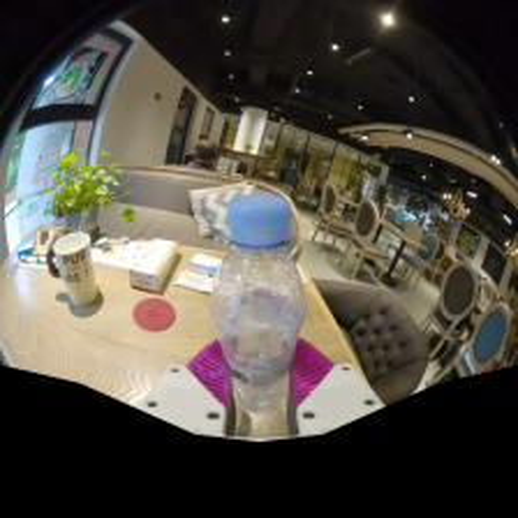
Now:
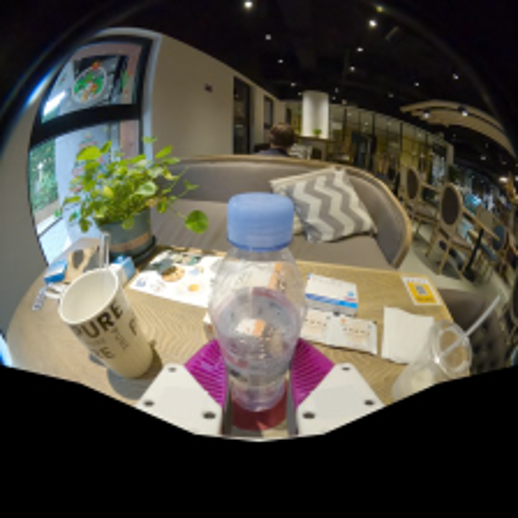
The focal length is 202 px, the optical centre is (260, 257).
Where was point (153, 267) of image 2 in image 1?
[97, 246]
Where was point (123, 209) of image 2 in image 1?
[83, 202]
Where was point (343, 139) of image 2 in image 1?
[273, 156]
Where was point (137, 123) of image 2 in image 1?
[91, 125]
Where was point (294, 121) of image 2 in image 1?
[230, 135]
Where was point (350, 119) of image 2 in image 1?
[285, 137]
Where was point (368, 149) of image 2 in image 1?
[299, 166]
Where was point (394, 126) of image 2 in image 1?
[328, 146]
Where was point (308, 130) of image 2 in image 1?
[240, 145]
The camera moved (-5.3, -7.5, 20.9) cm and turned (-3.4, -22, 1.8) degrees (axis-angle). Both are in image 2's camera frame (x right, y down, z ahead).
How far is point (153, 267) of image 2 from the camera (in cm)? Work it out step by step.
Same point in image 1: (97, 246)
Lens distortion: too large to triangulate
Depth by eye ≈ 40.7 cm
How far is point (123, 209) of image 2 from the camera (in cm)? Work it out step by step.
Same point in image 1: (83, 202)
Lens distortion: too large to triangulate
Depth by eye ≈ 33.6 cm
